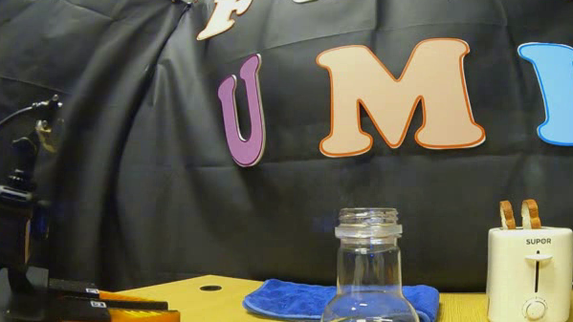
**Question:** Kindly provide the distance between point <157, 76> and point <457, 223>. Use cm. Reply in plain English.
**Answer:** It comes to 125.0 centimetres.

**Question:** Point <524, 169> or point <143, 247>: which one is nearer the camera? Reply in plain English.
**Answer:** Point <524, 169> is nearer the lens.

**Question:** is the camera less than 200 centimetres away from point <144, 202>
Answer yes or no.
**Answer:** yes

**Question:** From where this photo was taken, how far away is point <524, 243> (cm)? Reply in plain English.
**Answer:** Looks like 28.7 centimetres.

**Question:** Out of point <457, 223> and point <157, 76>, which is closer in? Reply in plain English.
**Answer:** Point <457, 223>, I think.

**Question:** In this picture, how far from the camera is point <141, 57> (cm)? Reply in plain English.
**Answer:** About 123.4 centimetres.

